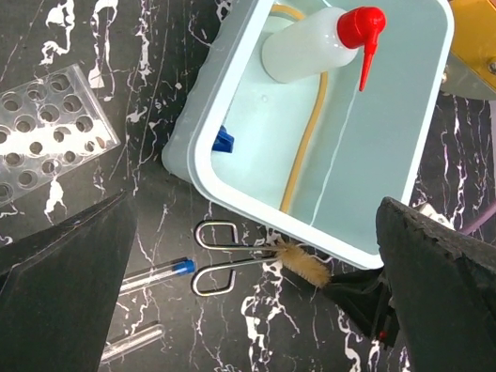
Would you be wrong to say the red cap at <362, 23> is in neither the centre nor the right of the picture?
Yes
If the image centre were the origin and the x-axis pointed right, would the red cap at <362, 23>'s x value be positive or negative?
Positive
